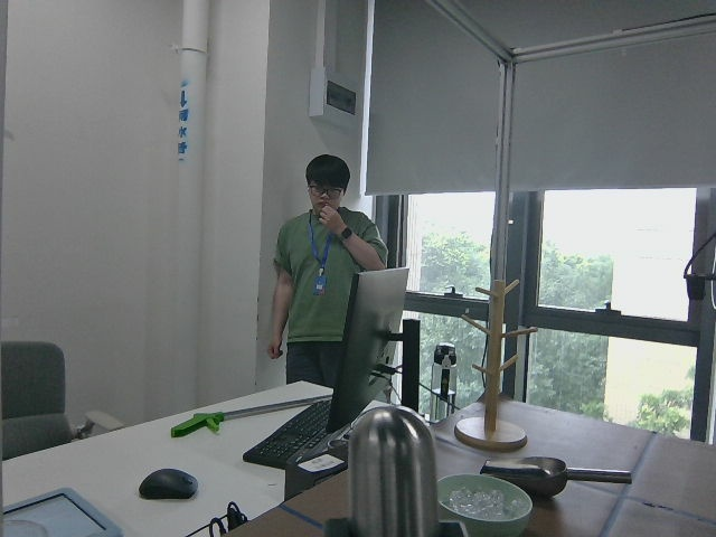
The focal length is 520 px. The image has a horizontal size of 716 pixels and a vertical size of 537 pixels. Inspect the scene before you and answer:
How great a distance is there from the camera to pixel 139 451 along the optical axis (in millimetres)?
1194

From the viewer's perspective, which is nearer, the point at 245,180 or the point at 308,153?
the point at 245,180

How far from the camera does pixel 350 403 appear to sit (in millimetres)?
1063

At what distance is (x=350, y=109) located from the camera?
284.9 cm

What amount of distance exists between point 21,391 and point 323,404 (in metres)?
0.988

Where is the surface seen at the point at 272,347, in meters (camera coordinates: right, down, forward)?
(-0.407, 0.358, 2.458)

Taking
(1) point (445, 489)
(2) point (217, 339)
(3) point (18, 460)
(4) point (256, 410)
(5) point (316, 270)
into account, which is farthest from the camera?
(2) point (217, 339)

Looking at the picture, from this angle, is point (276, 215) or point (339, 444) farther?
point (276, 215)

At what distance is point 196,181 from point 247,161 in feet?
0.986

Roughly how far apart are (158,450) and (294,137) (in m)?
1.745

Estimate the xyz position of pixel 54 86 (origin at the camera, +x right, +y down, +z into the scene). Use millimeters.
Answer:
(-1320, -803, 2249)

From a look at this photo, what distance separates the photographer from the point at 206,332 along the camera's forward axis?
2.616 meters

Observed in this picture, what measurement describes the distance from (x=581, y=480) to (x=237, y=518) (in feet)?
1.933

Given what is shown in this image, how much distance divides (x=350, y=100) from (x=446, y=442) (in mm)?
2198

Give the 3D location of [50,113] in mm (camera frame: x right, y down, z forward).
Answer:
(-1334, -686, 2248)

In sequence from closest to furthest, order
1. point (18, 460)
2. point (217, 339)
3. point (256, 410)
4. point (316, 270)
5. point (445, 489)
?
point (445, 489) < point (18, 460) < point (256, 410) < point (316, 270) < point (217, 339)

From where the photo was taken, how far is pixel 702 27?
3.673ft

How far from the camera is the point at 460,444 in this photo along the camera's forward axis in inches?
42.13

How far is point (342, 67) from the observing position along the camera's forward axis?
2881 mm

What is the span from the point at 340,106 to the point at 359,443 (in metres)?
2.783

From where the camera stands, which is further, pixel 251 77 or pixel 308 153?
pixel 308 153

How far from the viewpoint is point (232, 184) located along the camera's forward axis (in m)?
2.496

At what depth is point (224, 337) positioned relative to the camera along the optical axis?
2.550m
